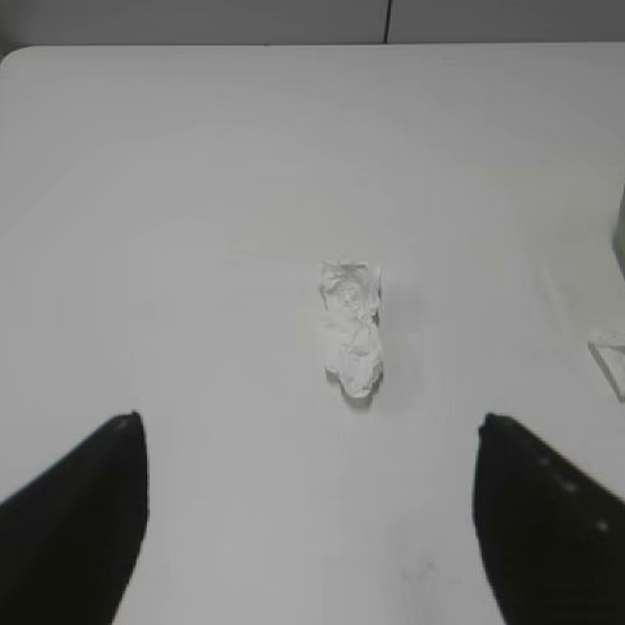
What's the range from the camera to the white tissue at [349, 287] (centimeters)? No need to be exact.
42 cm.
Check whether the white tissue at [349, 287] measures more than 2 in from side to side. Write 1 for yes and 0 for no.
0
